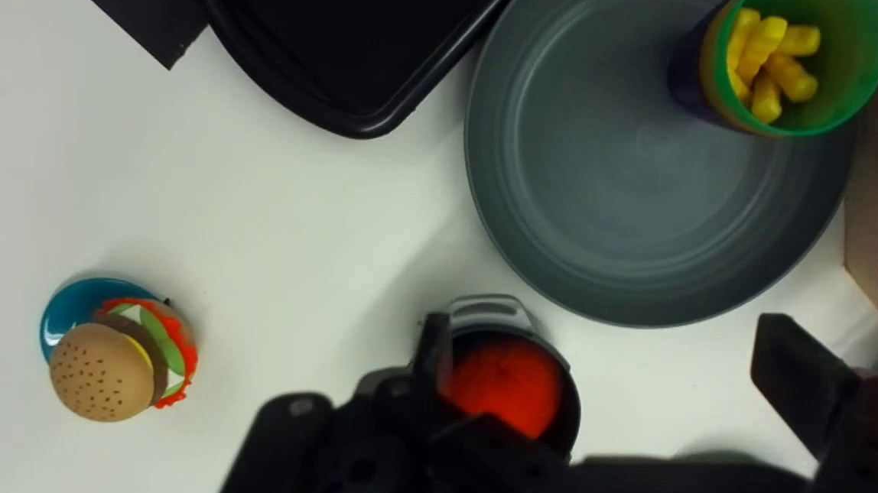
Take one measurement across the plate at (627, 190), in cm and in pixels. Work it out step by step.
Real size ≈ 25.7 cm
Opposite edges: (465, 155), (852, 155)
Size in the image = 852 − 465 = 387 px
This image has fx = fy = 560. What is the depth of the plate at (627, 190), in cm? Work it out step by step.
Distance from the camera = focal length × real size ÷ size in the image = 560 × 25.7 ÷ 387 = 37.2 cm
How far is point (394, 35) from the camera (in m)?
0.364
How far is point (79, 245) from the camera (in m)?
0.391
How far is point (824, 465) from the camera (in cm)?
8.7
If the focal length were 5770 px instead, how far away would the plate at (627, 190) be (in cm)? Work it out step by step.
Distance from the camera = focal length × real size ÷ size in the image = 5770 × 25.7 ÷ 387 = 383.2 cm
